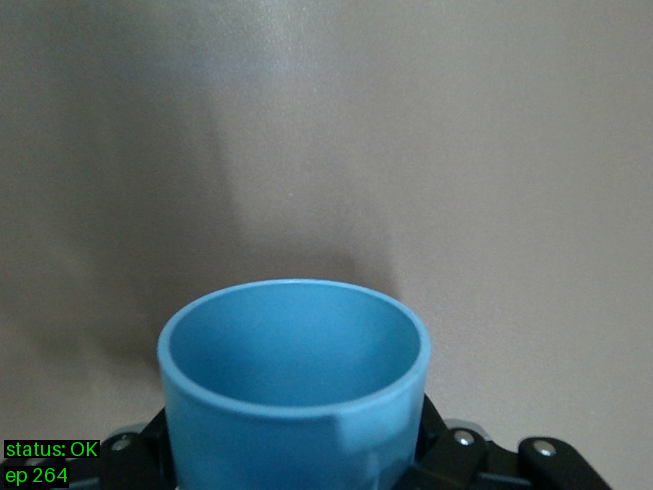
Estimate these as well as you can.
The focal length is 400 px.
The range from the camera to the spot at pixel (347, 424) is 0.091 m.
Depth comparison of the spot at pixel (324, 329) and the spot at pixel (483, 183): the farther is the spot at pixel (483, 183).
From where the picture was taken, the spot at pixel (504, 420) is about 0.193 m away.
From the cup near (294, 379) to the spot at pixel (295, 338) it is 0.017 m.
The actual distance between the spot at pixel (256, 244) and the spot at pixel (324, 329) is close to 0.047 m.
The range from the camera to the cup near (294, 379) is 0.155 m.
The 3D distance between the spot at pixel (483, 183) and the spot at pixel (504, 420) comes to 0.117 m.
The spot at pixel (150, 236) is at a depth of 0.162 m.
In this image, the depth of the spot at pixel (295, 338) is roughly 0.153 m.
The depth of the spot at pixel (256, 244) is 0.169 m.
